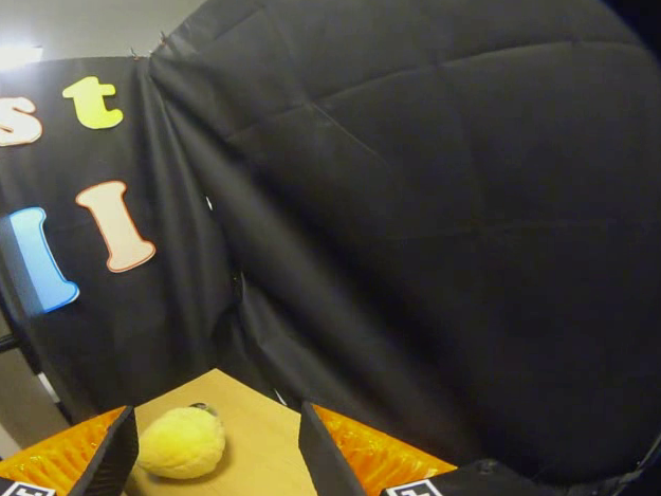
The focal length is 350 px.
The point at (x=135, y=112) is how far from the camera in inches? 39.9 inches.
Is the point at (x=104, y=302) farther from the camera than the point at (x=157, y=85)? No.
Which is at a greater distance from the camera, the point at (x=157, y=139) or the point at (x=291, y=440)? It's the point at (x=157, y=139).
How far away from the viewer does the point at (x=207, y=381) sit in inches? Roughly 33.3 inches.
